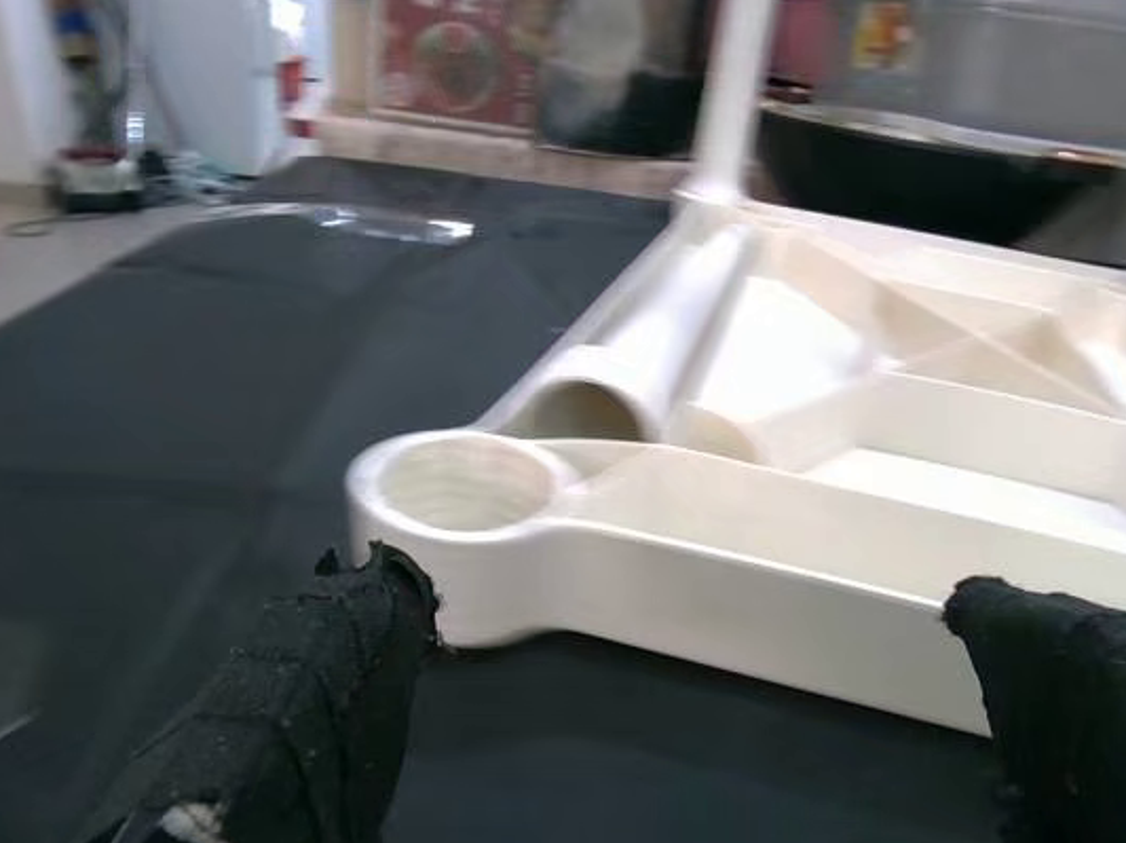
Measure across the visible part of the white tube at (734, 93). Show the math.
True size ≈ 3.1 cm
Opposite edges: (706, 87), (758, 98)
Size in pixels = √((758 − 706)² + (98 − 87)²) = 53 px
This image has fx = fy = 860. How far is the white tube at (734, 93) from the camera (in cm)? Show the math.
Distance from the camera = focal length × true size ÷ size in pixels = 860 × 3.1 ÷ 53 = 50.3 cm
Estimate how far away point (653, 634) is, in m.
0.219
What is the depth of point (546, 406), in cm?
28.4
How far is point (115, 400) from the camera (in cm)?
30.7
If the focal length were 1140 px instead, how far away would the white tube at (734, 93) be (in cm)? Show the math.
Distance from the camera = focal length × true size ÷ size in pixels = 1140 × 3.1 ÷ 53 = 66.7 cm
